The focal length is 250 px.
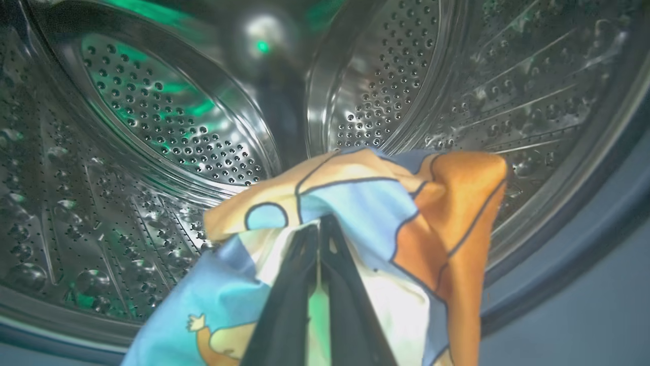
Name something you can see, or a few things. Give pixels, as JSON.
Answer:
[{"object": "clothes", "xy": [365, 203]}, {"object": "steel drum", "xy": [168, 126]}]

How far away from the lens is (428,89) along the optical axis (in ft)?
1.034

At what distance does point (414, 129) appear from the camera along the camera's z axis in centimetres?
34.3
